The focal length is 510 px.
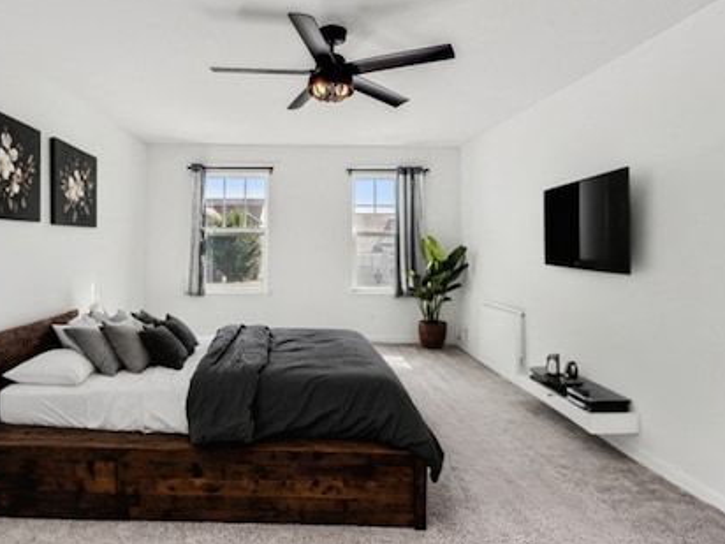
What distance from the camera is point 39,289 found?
3469 millimetres

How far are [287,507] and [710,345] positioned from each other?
230 centimetres

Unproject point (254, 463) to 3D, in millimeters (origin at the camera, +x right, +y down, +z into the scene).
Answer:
(-528, 913, 2444)

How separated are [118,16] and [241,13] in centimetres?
68

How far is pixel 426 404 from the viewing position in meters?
4.30

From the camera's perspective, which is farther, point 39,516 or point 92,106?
point 92,106

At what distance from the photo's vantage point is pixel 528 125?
15.8 ft

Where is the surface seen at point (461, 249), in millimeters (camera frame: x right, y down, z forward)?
(1142, -281, 6193)

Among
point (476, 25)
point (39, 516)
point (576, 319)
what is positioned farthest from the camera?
point (576, 319)

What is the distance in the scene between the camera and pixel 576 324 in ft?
13.3

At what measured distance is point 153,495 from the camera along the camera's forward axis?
2420mm

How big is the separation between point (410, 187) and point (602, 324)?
3.27m

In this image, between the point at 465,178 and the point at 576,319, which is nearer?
the point at 576,319

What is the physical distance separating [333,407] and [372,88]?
190cm

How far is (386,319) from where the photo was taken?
21.7 ft

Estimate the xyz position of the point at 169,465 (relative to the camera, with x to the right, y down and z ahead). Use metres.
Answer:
(-0.93, 0.93, 2.42)

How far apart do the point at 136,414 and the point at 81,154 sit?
2.55 m

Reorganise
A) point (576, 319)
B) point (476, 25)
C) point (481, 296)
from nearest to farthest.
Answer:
point (476, 25), point (576, 319), point (481, 296)

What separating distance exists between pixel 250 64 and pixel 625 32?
2.31m

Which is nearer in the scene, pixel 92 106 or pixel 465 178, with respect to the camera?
pixel 92 106

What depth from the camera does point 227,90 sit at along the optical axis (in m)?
3.96

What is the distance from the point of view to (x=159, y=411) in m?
2.59

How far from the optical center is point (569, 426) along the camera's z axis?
12.9ft
